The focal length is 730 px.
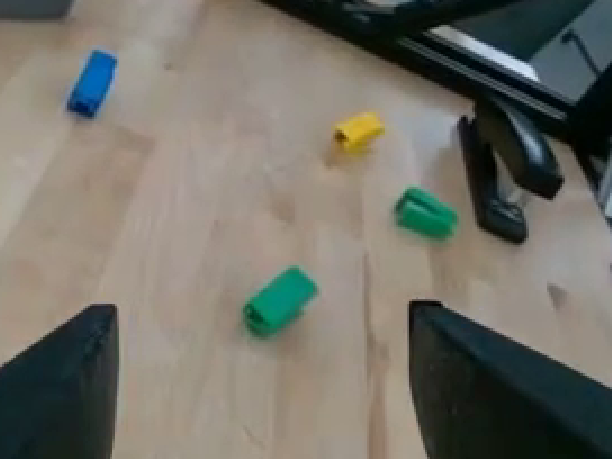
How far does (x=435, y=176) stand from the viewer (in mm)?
564

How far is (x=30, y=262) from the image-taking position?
31.6cm

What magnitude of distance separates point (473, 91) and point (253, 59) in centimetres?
24.3

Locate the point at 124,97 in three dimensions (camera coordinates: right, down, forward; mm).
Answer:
(-115, -83, 447)

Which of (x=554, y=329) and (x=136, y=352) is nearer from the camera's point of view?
(x=136, y=352)

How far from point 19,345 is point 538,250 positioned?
38.9cm

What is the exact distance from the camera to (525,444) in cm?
8.1

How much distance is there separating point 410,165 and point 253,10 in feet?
0.673

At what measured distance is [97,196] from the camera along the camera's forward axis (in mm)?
368

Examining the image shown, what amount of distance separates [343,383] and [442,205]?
181 mm

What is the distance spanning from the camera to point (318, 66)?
24.07 inches

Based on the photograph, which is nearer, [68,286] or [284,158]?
[68,286]

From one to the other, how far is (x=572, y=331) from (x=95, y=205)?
313 millimetres

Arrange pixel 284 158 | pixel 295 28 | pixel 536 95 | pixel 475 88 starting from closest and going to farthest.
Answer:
pixel 284 158
pixel 295 28
pixel 475 88
pixel 536 95

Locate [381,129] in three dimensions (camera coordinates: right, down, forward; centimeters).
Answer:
(5.2, -7.3, 54.2)

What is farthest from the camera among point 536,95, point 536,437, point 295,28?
point 536,95

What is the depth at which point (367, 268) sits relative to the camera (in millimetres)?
436

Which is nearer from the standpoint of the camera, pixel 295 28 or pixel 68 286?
pixel 68 286

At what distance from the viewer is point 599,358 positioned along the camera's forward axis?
0.487 metres

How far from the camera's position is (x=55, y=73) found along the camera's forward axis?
0.429m

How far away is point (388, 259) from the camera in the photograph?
454mm

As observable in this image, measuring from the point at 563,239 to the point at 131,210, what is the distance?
13.98 inches

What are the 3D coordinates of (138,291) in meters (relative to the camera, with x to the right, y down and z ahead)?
(-0.079, 0.029, 0.336)
